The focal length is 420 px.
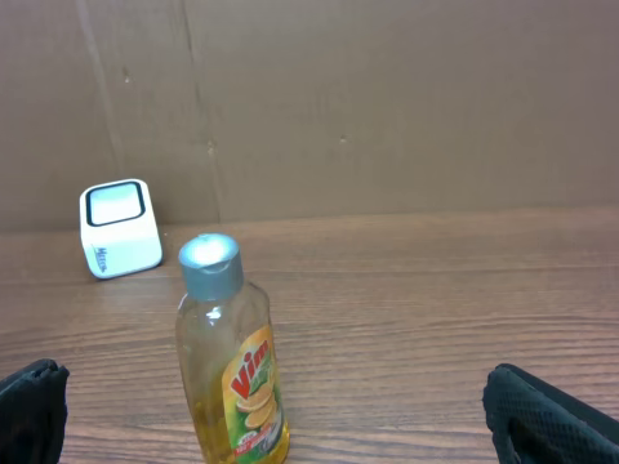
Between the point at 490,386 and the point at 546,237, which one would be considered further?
the point at 546,237

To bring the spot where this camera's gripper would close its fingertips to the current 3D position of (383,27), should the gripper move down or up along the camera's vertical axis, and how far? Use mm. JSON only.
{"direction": "up", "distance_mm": 290}

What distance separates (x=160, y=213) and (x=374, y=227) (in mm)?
336

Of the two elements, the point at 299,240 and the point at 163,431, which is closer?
the point at 163,431

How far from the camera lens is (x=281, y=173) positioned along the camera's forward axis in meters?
0.62

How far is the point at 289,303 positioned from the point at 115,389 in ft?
0.60

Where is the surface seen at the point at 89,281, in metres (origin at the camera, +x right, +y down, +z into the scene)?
(-0.278, 0.063, 0.512)

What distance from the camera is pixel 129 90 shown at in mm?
574

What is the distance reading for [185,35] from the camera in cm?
53.9

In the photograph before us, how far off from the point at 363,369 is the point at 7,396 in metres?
0.31

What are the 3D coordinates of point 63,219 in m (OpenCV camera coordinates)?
(-0.410, -0.020, 0.672)

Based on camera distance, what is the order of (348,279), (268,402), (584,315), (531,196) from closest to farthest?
(268,402) < (584,315) < (348,279) < (531,196)

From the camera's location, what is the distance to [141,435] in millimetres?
303

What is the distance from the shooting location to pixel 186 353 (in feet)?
0.72

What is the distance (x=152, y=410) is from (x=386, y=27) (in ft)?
1.63

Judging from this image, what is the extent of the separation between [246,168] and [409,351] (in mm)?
366

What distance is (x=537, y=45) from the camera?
528mm

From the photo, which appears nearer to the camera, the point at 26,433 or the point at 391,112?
the point at 26,433

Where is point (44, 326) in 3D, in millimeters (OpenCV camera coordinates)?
(-285, 102, 432)

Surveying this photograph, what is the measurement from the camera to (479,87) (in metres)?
0.55

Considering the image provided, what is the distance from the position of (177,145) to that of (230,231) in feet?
0.49

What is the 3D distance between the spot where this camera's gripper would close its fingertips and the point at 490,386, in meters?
0.05

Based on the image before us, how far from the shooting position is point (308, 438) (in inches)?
11.55

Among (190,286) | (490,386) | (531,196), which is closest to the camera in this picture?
(490,386)

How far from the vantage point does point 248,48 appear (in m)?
0.54

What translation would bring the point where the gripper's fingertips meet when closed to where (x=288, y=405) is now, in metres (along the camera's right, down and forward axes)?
(-0.011, 0.099, 0.226)

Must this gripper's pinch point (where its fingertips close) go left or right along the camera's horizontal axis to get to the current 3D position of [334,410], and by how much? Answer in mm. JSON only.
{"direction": "right", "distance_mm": 24}
